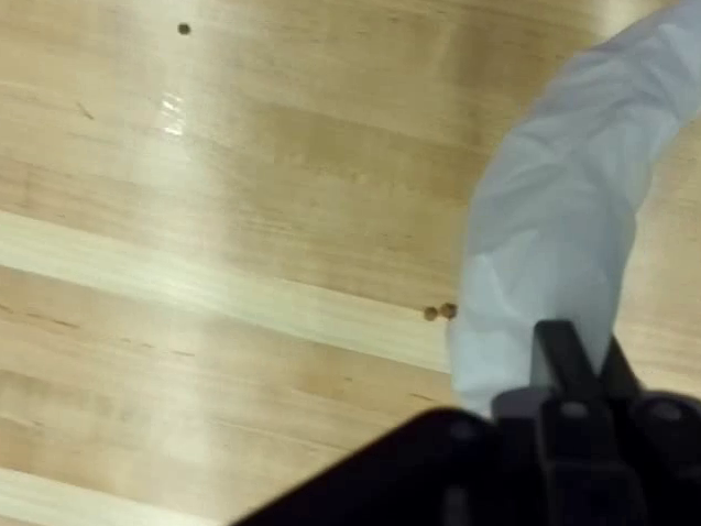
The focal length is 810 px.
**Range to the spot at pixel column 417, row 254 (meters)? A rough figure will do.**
0.37 m

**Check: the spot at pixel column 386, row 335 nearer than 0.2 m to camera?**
no

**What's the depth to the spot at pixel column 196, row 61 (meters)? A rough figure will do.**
0.38 m

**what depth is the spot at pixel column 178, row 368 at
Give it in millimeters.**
404 mm

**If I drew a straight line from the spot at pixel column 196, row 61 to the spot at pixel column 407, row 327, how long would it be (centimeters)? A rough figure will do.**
15 cm

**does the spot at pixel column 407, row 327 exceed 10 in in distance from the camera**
yes

